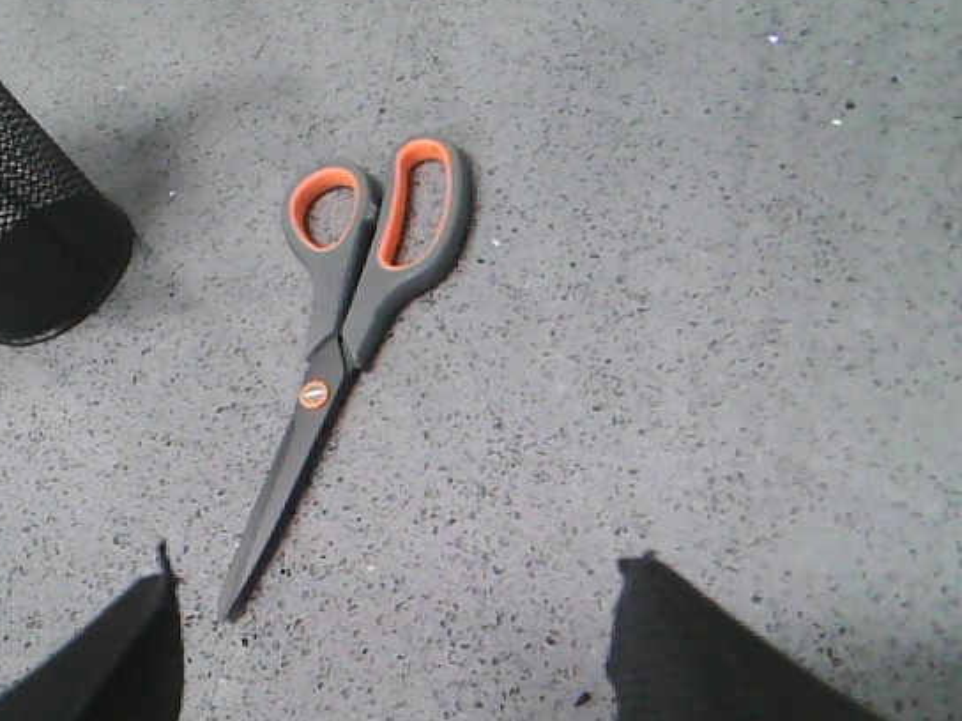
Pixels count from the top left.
The lateral shift required before the jaws line up with the scissors is 12 mm to the left.
The gripper's remaining advance to be level with the scissors is 216 mm.
